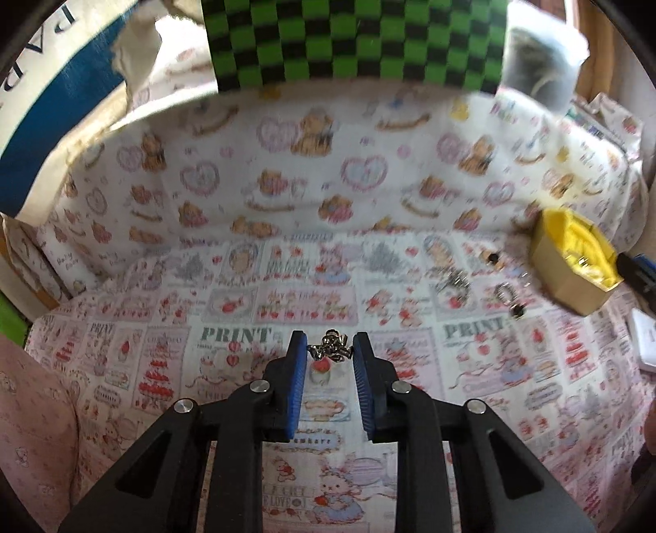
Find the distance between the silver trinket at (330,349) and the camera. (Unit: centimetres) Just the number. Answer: 13.6
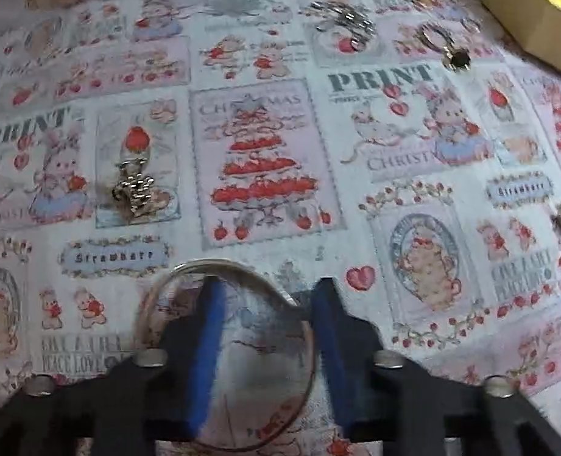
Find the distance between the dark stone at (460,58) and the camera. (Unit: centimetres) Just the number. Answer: 16.6
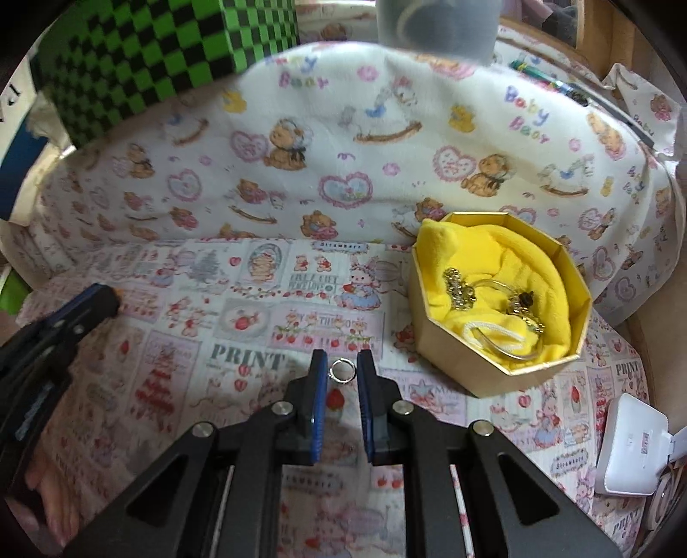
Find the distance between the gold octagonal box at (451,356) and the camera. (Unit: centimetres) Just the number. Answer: 12.5
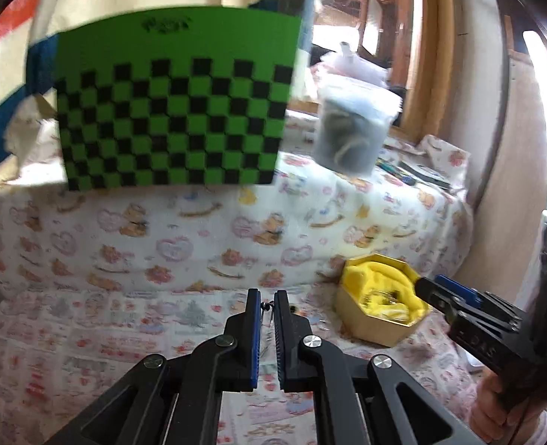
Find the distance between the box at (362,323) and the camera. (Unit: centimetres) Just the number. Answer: 21.0
